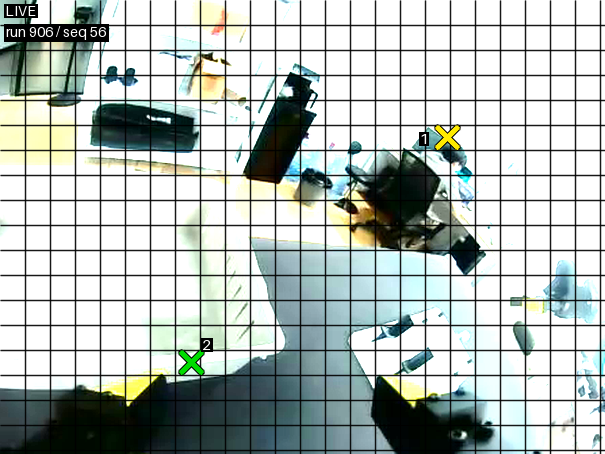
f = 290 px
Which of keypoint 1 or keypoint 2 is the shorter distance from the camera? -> Keypoint 2.
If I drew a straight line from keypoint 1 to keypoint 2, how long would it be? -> 141.5 in.
